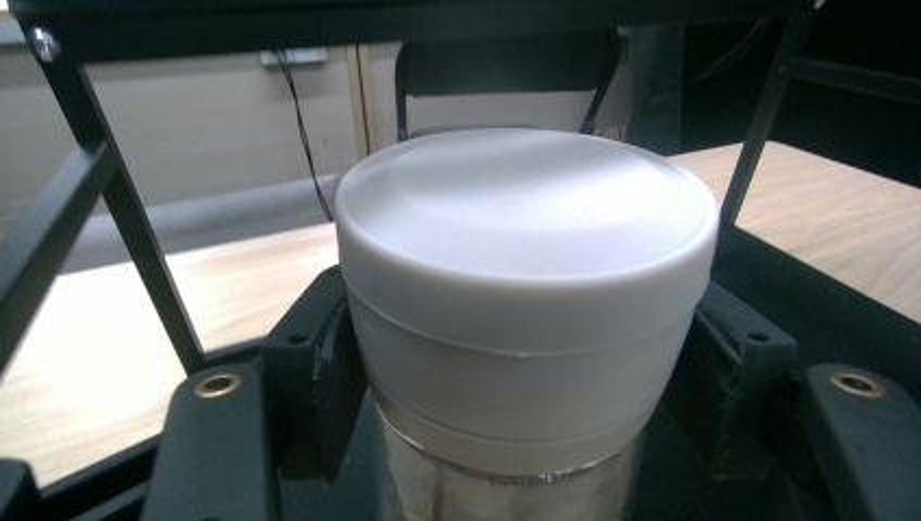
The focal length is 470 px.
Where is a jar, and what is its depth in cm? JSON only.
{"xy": [526, 294], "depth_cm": 5.5}
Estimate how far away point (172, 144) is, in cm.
137.2
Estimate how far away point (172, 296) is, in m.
0.234
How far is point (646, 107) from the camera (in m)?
1.560
